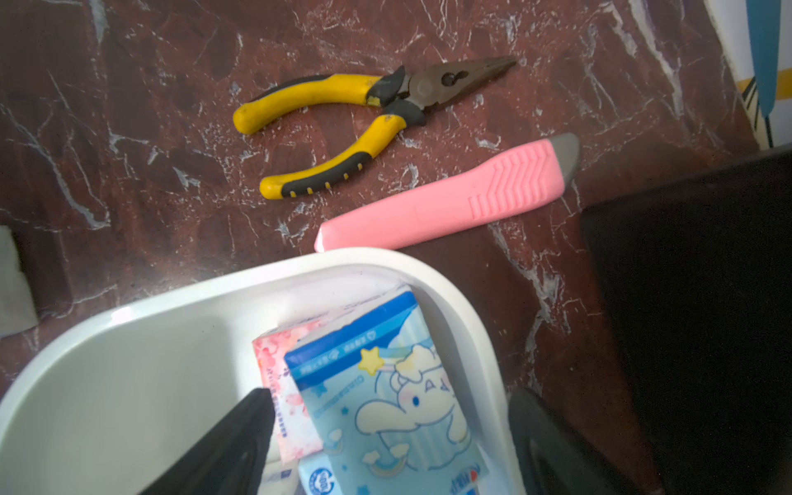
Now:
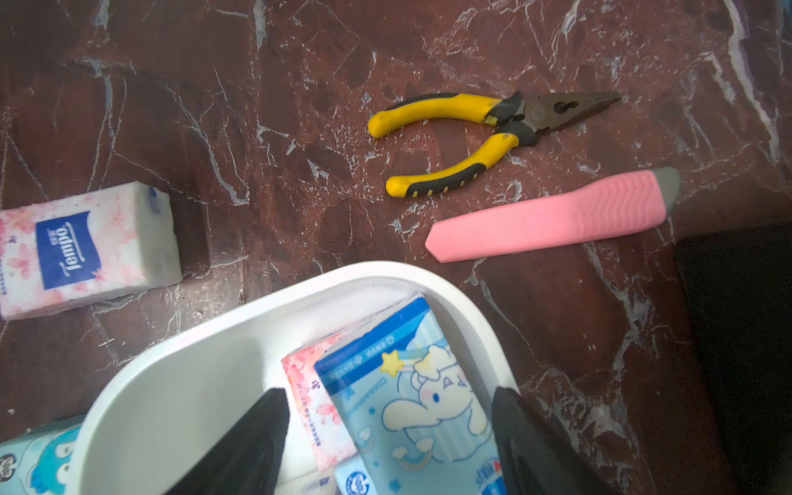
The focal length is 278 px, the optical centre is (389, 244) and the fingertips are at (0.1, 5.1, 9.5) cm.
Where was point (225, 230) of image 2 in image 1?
[84, 260]
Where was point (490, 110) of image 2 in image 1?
[369, 90]
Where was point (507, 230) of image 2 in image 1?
[401, 221]
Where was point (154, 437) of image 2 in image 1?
out of view
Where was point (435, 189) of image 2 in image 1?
[315, 186]
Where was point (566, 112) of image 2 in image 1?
[456, 84]
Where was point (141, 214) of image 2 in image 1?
out of view
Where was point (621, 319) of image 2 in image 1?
[530, 299]
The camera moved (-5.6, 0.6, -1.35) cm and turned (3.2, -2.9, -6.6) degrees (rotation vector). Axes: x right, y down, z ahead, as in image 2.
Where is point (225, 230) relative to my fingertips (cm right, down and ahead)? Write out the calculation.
In image 1: (84, 260)
Lens distortion: small
Without the rotation = (84, 260) rotated by (-3.2, 2.9, 6.6) degrees = (112, 242)
Parallax in x = 112 - 225 = -113 px
Pixels from centre = 112 - 389 = -277 px
Depth = (focal length · move right - pixels from centre · move ahead) / parallax = (278 · (-5.6) - (-277) · (-1.35)) / (-113) = (-1556.8 - 373.95) / (-113) = -1930.75 / (-113) = 17.1 cm
Right of the camera = (x - centre x) · depth / focal length = (225 - 389) · 17.1 / 278 = -10.1 cm
Down from the camera = (y - centre y) · depth / focal length = (230 - 244) · 17.1 / 278 = -0.9 cm
Offset = (right, down, depth) - fingertips = (-10.1, -0.9, 17.1) - (0.1, 5.1, 9.5) = (-10.2, -6.0, 7.6) cm
Between the fingers? no
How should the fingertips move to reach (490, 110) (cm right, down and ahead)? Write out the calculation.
In image 1: (369, 90)
Lens distortion: small
Without the rotation = (369, 90) rotated by (-3.2, 2.9, 6.6) degrees = (400, 109)
Parallax in x = 400 - 490 = -90 px
Pixels from centre = 400 - 389 = 11 px
Depth = (focal length · move right - pixels from centre · move ahead) / parallax = (278 · (-5.6) - 11 · (-1.35)) / (-90) = (-1556.8 - (-14.85)) / (-90) = -1541.95 / (-90) = 17.1 cm
Right of the camera ≈ 6.3 cm
Down from the camera ≈ -7.7 cm
Offset = (right, down, depth) - fingertips = (6.3, -7.7, 17.1) - (0.1, 5.1, 9.5) = (6.2, -12.8, 7.6) cm
Between the fingers? no
